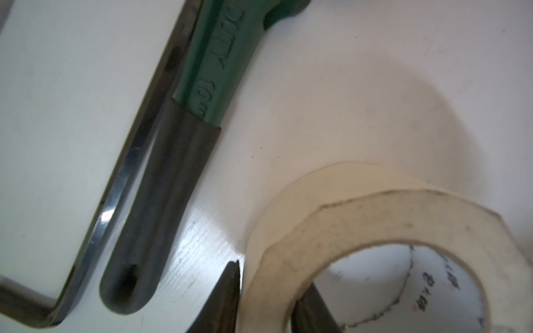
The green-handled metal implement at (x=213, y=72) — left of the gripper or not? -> yes
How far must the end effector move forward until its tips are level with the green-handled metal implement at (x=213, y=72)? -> 2.0 cm
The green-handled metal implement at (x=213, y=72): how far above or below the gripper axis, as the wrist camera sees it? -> 8.6 cm up
